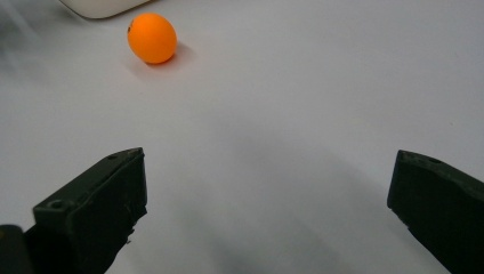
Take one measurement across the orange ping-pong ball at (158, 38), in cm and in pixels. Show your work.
Actual size ~ 3.8 cm
Opposite edges: (128, 38), (176, 38)
Apparent size = 176 - 128 = 48 px
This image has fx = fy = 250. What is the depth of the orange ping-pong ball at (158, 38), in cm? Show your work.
Depth = focal length * actual size / apparent size = 250 * 3.8 / 48 = 19.8 cm
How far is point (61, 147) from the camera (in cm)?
17.1
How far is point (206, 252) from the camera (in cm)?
12.3
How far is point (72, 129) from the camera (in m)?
0.181
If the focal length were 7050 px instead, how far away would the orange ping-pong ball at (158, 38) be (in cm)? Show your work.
Depth = focal length * actual size / apparent size = 7050 * 3.8 / 48 = 558.1 cm
